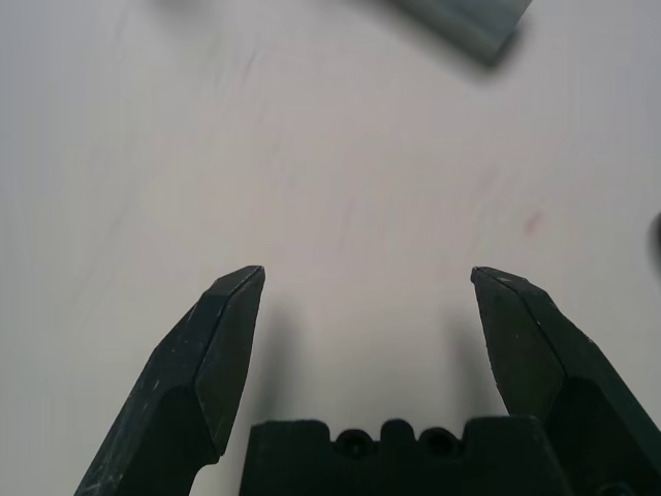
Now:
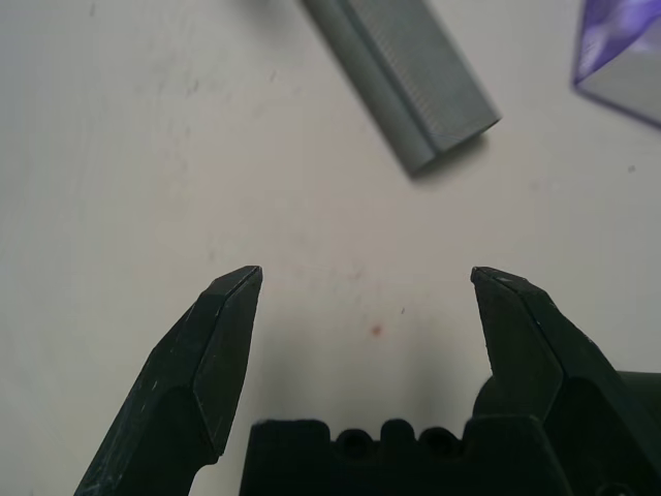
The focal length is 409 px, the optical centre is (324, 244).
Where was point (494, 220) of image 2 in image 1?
[593, 81]
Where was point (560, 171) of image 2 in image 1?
[622, 19]
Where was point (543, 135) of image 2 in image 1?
out of view
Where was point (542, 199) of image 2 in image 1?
[622, 49]
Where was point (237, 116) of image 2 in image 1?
[327, 64]
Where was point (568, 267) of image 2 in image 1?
out of view
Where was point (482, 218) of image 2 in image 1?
[582, 83]
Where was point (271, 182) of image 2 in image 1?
[389, 113]
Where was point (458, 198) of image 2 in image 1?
[552, 73]
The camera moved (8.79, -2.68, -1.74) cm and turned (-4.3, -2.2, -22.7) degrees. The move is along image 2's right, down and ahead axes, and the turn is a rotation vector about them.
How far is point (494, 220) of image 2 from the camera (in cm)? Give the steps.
In image 1: (593, 81)
Lens distortion: small
With the camera's turn undone = (593, 81) rotated by (4.3, 2.2, 22.7) degrees = (674, 167)
Parallax in x = 674 - 494 = 180 px
Pixels from centre = 674 - 324 = 350 px
Depth = (focal length * move right - pixels from centre * move ahead) / parallax = (409 * 8.79 - 350 * (-1.74)) / 180 = (3595.11 - (-609)) / 180 = 4204.11 / 180 = 23.4 cm
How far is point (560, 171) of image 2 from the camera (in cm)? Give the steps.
In image 1: (622, 19)
Lens distortion: small
With the camera's turn undone = (622, 19) rotated by (4.3, 2.2, 22.7) degrees = (733, 117)
Parallax in x = 733 - 560 = 173 px
Pixels from centre = 733 - 324 = 409 px
Depth = (focal length * move right - pixels from centre * move ahead) / parallax = (409 * 8.79 - 409 * (-1.74)) / 173 = (3595.11 - (-711.66)) / 173 = 4306.77 / 173 = 24.9 cm
